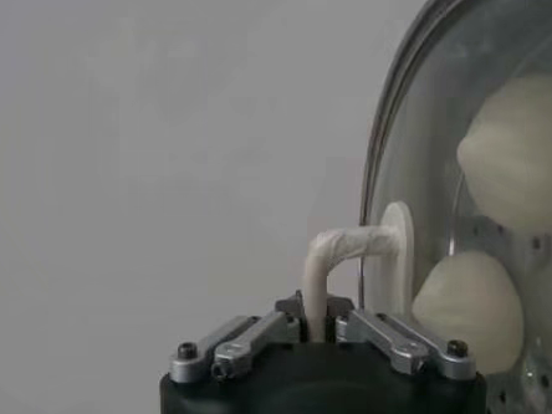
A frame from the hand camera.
How far away does the point at [110, 197] sit from the point where this was shot?
495 mm.
The point at [211, 100] is how far from the point at [76, 236]?
230 mm.
How far from the point at [110, 197] is the point at [127, 73]?
151 mm.
For this image, is the point at [173, 224] less than 340 mm away from the camera? Write 1 for yes and 0 for no.
0
Distance between the point at [264, 211] and the point at [173, 224] please
111 mm.
what is distance of the point at [211, 100] to the camera
507 mm.
